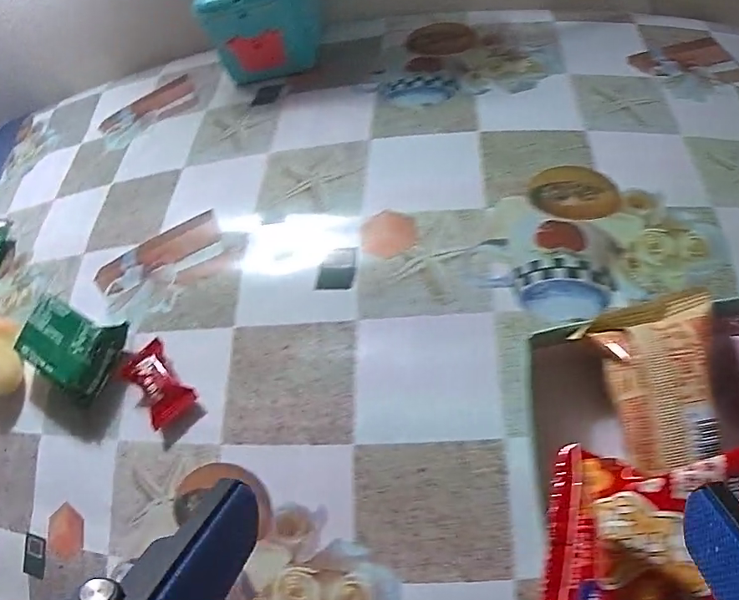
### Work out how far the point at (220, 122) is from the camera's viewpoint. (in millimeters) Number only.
352

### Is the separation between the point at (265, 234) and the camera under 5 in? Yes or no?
no

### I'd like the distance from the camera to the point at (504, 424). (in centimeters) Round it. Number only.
21

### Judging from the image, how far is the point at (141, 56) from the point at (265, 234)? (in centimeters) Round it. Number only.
28

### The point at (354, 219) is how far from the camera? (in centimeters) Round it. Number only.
28

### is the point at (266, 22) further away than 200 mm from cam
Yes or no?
yes

